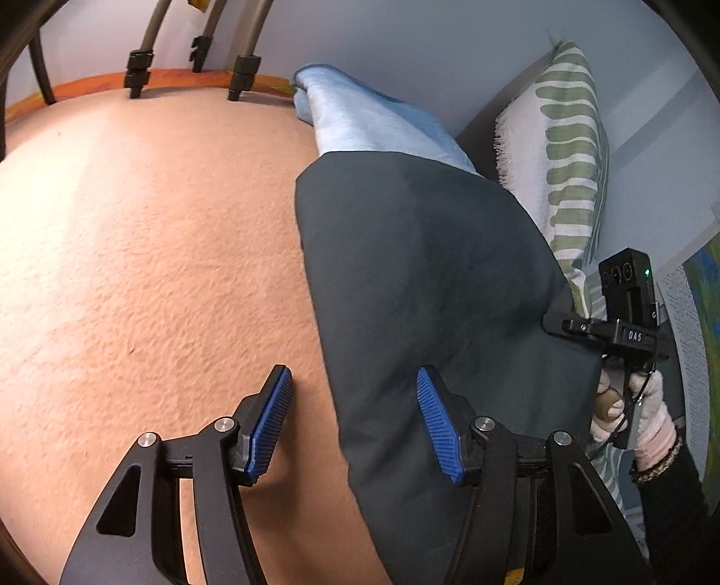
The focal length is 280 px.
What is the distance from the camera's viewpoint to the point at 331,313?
128 mm

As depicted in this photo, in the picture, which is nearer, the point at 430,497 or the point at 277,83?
the point at 430,497

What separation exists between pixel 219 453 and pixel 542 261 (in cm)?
26.2

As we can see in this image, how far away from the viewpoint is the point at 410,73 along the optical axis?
1.104ft

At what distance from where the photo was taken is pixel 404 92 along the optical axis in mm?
374

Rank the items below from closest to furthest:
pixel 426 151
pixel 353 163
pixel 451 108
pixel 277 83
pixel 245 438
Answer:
pixel 245 438 → pixel 353 163 → pixel 426 151 → pixel 277 83 → pixel 451 108

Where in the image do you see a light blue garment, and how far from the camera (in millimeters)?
(369, 122), 203 millimeters

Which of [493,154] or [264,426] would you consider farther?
[493,154]

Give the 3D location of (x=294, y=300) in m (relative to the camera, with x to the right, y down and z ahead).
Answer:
(-0.032, 0.001, 0.144)

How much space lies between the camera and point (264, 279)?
141 millimetres

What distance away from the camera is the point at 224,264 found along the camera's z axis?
132 millimetres

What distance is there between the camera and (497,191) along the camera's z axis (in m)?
0.209

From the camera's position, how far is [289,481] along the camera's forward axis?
10.0cm

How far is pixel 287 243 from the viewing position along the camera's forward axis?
16.0 cm

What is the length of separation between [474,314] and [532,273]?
90 mm

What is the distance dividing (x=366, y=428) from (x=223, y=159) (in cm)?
19.3

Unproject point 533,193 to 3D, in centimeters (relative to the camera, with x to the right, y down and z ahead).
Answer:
(32.7, -19.4, 40.3)

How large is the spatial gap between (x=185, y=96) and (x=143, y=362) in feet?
0.822
